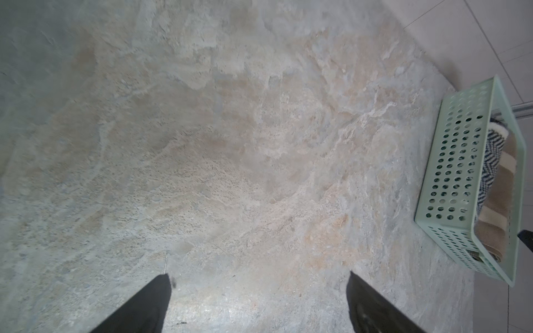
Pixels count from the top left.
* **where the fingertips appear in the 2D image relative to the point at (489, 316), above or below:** above
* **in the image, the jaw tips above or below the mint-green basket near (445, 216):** below
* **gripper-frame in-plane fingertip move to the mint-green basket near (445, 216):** 33.0 centimeters to the right, then 12.8 centimeters down
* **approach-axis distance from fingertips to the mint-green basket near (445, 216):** 20.0 centimeters
